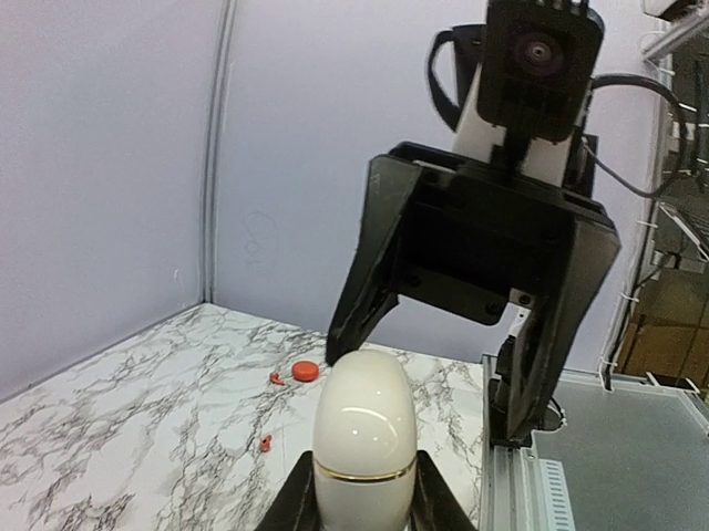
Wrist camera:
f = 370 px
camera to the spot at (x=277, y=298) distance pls 92.3 cm
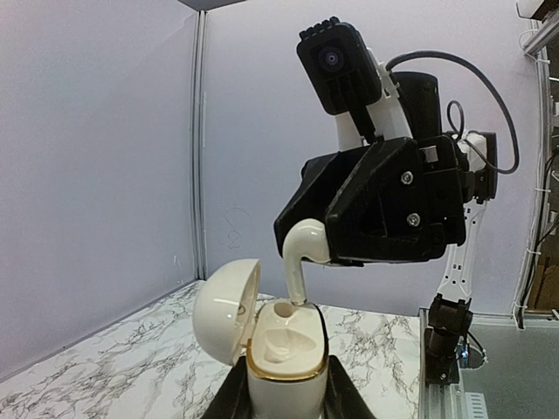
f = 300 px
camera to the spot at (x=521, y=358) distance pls 45.2 cm
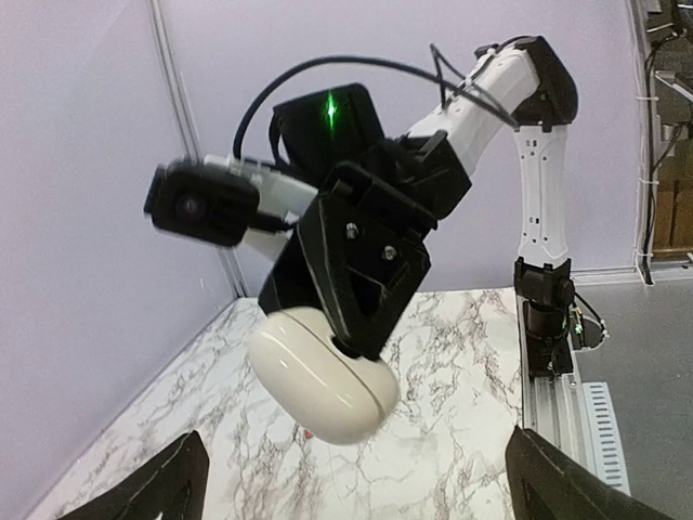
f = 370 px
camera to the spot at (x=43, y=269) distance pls 50.3 cm
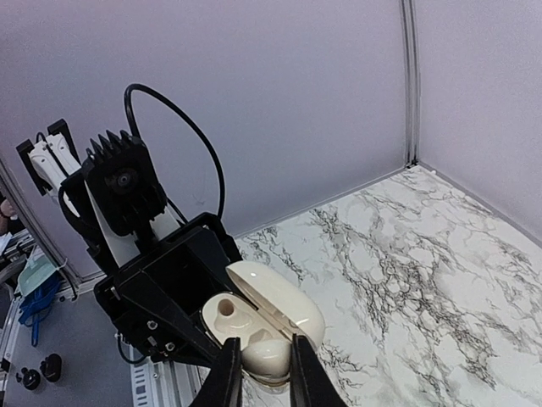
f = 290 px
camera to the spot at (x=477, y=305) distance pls 38.5 cm
